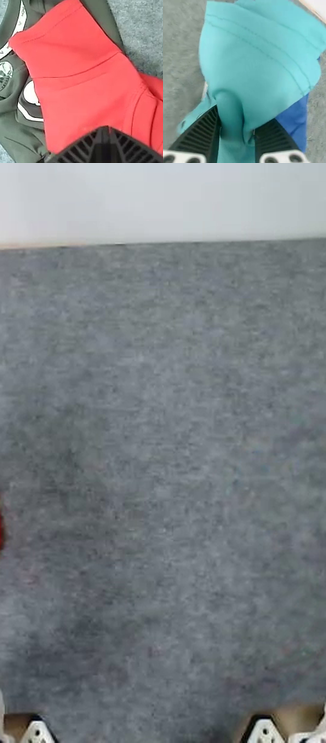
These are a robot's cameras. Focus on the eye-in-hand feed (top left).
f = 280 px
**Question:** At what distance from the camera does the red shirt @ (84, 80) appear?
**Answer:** That's 27.9 centimeters.

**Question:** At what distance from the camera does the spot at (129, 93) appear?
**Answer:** That's 24.9 centimeters.

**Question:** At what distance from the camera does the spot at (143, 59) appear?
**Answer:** That's 30.4 centimeters.

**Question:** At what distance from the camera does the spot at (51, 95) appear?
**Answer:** That's 28.8 centimeters.

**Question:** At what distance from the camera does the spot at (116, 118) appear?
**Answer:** That's 25.1 centimeters.

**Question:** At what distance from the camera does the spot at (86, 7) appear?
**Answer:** That's 32.6 centimeters.

